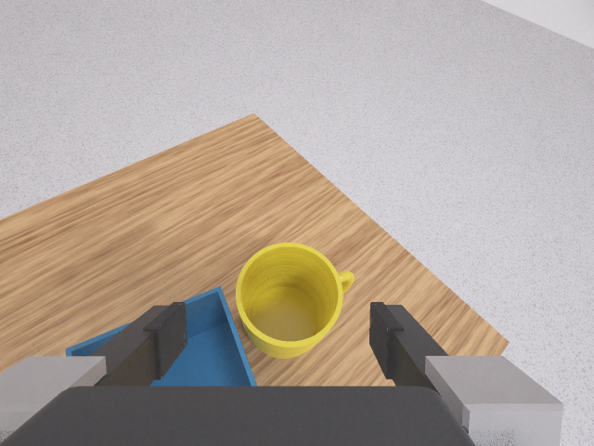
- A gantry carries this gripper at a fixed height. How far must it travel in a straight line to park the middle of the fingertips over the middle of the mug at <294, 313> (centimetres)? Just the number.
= 5.6
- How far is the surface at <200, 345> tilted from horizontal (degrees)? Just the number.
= 0
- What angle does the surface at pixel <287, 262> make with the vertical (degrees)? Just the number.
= 1
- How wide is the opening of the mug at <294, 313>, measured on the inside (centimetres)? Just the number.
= 8.8
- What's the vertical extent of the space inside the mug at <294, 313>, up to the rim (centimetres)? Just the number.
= 9.9
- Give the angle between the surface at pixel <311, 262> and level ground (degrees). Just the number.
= 89
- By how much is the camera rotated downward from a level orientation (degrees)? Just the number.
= 57
